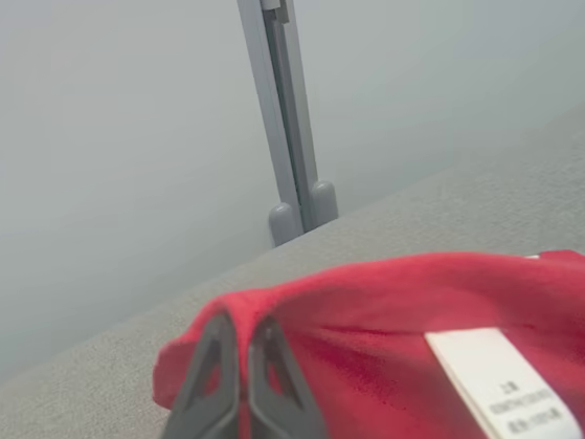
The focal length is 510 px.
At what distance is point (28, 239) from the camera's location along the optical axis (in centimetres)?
58.7

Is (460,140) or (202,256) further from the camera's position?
(460,140)

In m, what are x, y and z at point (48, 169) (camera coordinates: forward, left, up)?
(0.573, 0.276, 0.057)

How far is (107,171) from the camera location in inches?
23.99

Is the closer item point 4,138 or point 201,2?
point 4,138

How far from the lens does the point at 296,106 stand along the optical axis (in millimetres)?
720

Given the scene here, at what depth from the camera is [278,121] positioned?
713mm

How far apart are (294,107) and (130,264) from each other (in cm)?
30.4

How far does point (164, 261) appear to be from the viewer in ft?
2.275

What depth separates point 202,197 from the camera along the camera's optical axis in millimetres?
689

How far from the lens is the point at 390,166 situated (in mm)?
846

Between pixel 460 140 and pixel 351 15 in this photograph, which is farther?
pixel 460 140

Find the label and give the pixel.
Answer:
(503, 394)

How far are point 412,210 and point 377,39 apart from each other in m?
0.362

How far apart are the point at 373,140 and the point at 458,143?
177 millimetres

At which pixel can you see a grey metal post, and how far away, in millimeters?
(277,83), 702 millimeters

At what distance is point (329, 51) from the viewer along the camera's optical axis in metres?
0.712

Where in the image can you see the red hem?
[240, 327]

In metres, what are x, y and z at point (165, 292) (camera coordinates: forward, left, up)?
(0.708, 0.179, -0.103)

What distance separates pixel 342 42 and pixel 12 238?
1.586 ft
